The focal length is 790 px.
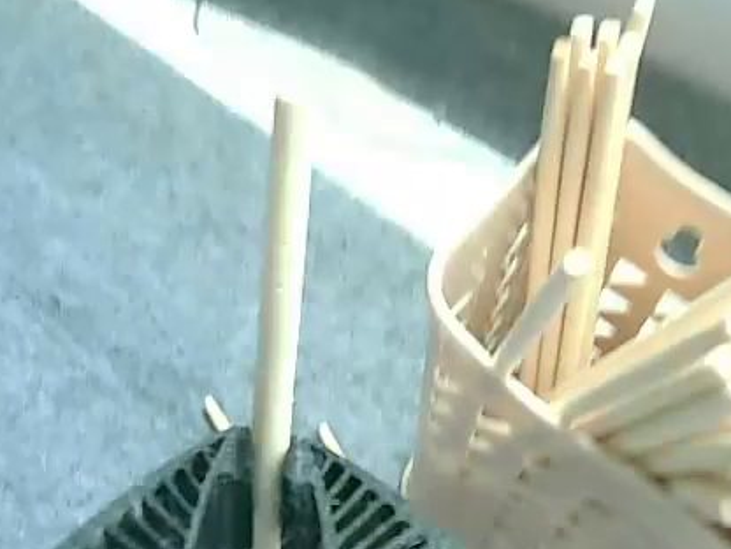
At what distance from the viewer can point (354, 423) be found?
0.336 meters

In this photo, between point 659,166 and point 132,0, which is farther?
point 132,0

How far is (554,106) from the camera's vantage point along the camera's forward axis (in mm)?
194

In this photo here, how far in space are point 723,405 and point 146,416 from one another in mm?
249

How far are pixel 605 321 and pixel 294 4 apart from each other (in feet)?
0.974

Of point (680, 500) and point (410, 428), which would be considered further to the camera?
point (410, 428)

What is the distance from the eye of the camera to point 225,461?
0.382 ft

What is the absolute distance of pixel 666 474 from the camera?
16.5 centimetres

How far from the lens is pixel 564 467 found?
18.9 cm

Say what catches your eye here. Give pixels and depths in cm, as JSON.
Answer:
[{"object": "chopstick", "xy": [283, 233], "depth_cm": 11.5}]

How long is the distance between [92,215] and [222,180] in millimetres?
67

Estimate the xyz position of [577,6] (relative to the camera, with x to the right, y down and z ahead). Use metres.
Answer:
(0.116, -0.147, 0.451)

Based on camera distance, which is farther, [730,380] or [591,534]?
[591,534]

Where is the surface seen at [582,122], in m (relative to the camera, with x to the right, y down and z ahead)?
(0.051, -0.036, 0.193)

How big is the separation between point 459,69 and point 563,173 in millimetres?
253

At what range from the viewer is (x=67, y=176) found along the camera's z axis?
40.2cm

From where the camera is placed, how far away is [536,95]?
0.431 m

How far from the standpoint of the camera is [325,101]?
1.404ft
